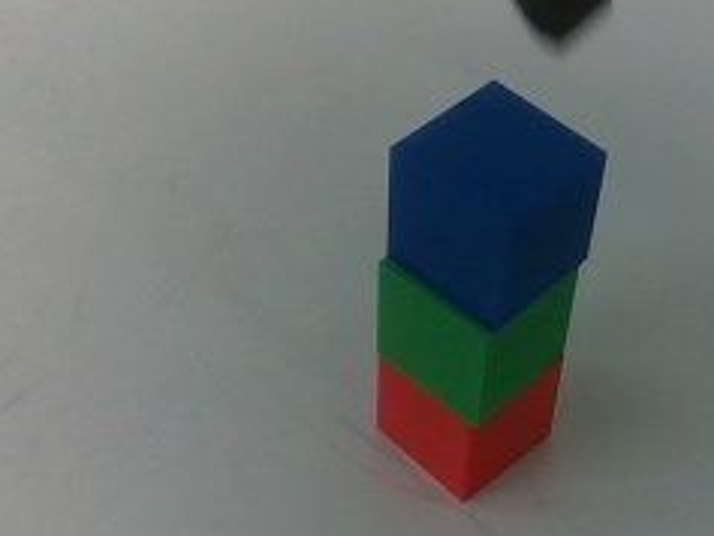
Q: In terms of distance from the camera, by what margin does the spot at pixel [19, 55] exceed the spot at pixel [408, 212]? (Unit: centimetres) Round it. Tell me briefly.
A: 24 cm behind.
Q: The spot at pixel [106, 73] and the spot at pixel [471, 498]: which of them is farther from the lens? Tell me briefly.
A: The spot at pixel [106, 73], I'd say.
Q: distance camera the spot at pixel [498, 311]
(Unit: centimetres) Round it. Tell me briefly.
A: Around 43 cm.
